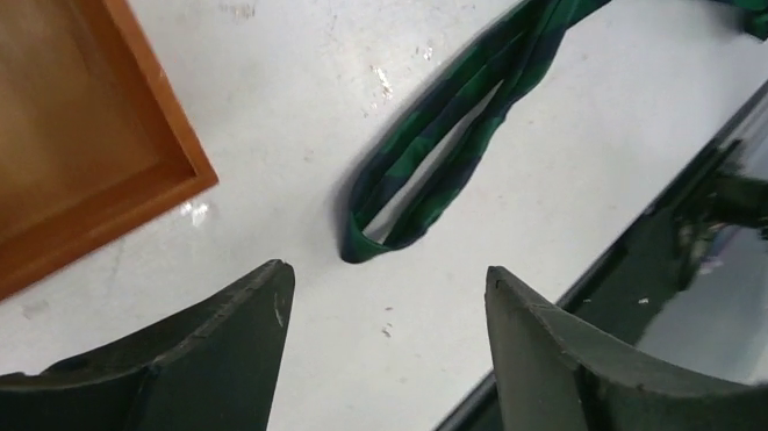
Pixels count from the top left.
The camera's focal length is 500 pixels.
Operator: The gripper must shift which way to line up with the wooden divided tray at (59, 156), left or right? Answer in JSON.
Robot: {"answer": "left"}
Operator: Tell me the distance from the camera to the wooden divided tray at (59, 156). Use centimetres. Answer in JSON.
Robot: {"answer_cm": 19.3}
